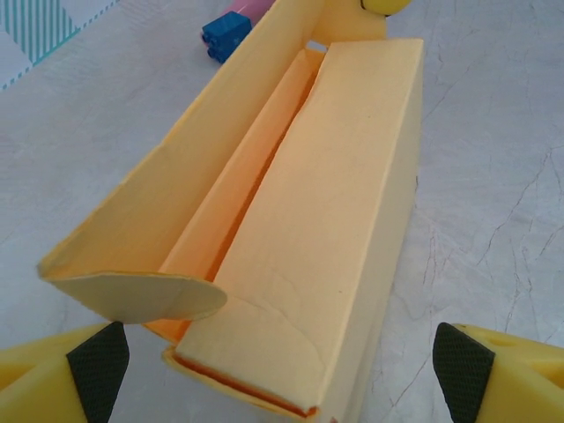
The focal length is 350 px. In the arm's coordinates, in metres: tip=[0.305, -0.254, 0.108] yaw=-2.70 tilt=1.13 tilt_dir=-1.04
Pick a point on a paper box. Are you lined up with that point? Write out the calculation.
Paper box: at (325, 202)
Spot straight below the gripper: (280, 343)
Error right in the picture ~ 0.017 m
Error up in the picture ~ 0.042 m
Picture right, in the arm's axes = (cos(yaw), sin(yaw)) = (cos(-2.70), sin(-2.70)) = (-0.904, -0.427)
Picture up, in the arm's axes = (-sin(yaw), cos(yaw)) = (0.427, -0.904)
Move = error right * picture right + error up * picture up = 0.017 * (-0.904, -0.427) + 0.042 * (0.427, -0.904) = (0.003, -0.045) m
New position = tip + move = (0.305, -0.254) + (0.003, -0.045) = (0.308, -0.299) m
Distance to move = sqrt(0.003**2 + (-0.045)**2) = 0.045 m
Lined up (within 0.02 m)? 0.045 >= 0.02, so no
